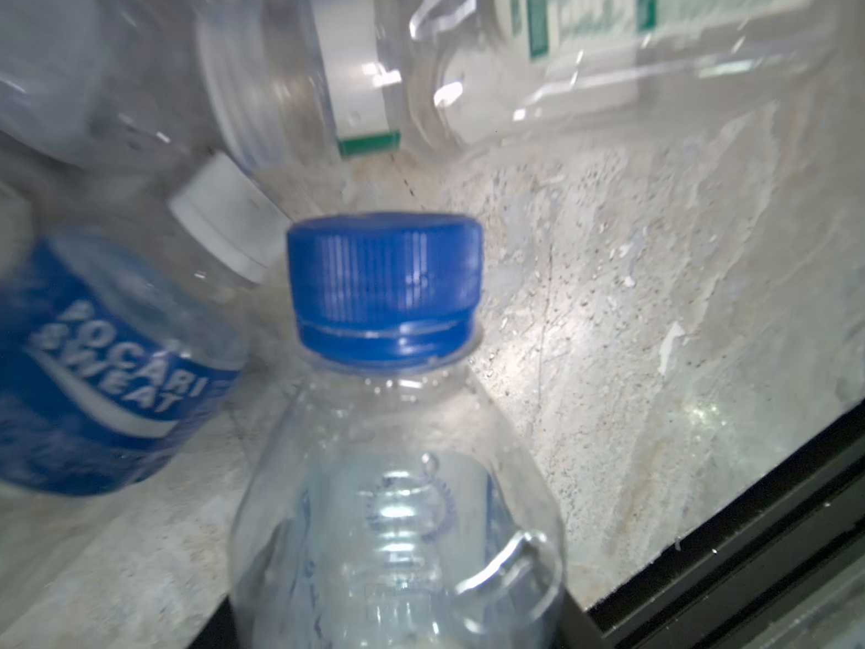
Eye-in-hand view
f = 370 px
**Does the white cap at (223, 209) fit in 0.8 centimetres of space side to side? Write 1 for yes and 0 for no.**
0

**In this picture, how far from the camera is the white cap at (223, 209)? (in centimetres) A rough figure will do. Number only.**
10

